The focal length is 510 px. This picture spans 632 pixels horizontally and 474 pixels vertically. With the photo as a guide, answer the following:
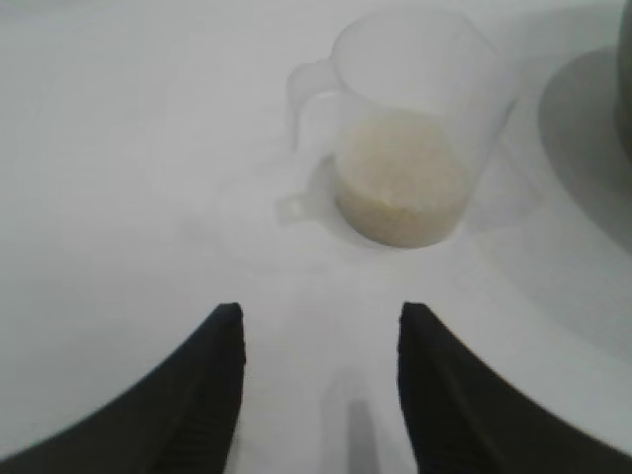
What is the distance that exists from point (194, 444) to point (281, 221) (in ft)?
0.531

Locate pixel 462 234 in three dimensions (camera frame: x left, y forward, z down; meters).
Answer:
(-0.064, 0.234, 0.005)

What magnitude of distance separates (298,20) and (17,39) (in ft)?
0.600

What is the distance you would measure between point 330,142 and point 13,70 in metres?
0.198

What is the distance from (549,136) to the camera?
0.920ft

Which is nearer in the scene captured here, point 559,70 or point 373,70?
point 373,70

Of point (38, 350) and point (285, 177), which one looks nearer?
point (38, 350)

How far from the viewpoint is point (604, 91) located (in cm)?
30.8

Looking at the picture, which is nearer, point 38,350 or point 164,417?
point 164,417

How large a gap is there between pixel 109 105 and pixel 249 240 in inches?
5.09

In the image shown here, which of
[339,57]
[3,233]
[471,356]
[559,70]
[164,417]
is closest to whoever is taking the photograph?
[164,417]

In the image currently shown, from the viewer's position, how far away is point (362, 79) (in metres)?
0.192

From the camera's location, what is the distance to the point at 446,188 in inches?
8.01

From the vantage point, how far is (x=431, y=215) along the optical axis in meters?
0.210

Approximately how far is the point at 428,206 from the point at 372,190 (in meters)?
0.023

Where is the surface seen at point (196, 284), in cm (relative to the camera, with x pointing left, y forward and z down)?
(5.3, 21.3, 2.5)

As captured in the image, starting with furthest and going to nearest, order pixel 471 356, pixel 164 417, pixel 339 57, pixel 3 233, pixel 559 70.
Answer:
1. pixel 559 70
2. pixel 3 233
3. pixel 339 57
4. pixel 471 356
5. pixel 164 417

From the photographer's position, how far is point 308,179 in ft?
0.837

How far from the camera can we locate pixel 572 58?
0.330 metres

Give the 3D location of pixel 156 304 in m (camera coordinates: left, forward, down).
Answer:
(0.067, 0.206, 0.033)

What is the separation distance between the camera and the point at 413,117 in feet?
0.636

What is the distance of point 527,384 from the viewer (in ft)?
0.618

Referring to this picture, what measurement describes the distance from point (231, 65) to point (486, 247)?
191 mm
